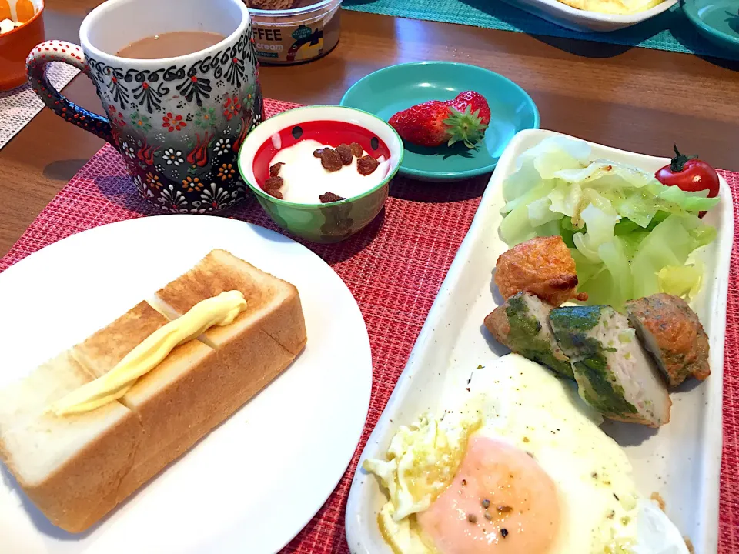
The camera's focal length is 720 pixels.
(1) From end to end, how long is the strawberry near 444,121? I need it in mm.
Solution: 55 millimetres.
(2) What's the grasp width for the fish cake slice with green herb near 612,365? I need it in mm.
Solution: I'd say 31 millimetres.
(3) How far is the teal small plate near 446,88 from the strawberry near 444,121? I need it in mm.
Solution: 67 millimetres
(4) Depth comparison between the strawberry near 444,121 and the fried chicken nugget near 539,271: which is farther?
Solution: Probably the strawberry.
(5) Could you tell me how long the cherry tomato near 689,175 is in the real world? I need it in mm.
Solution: About 30 millimetres, I think.
